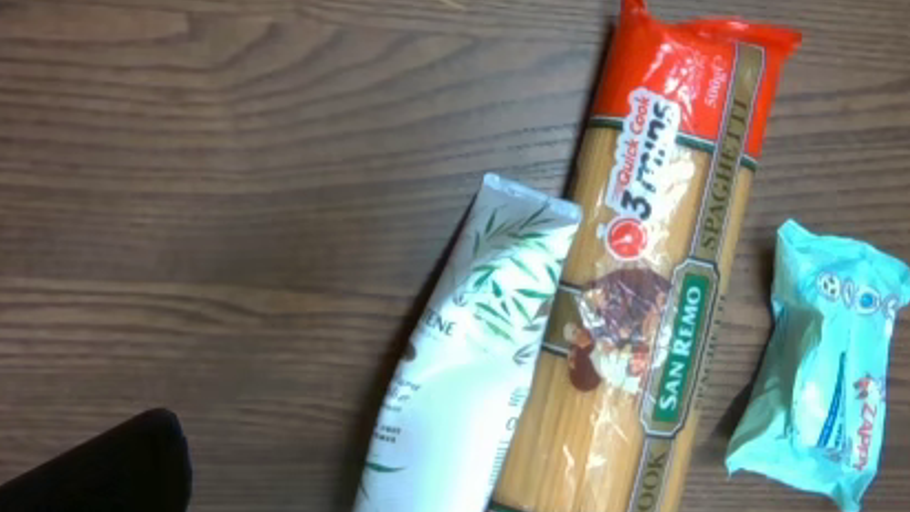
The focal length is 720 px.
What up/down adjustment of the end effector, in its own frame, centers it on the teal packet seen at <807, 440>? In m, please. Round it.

0.16 down

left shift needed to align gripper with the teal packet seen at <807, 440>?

No

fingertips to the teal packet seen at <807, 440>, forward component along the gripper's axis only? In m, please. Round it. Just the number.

0.16

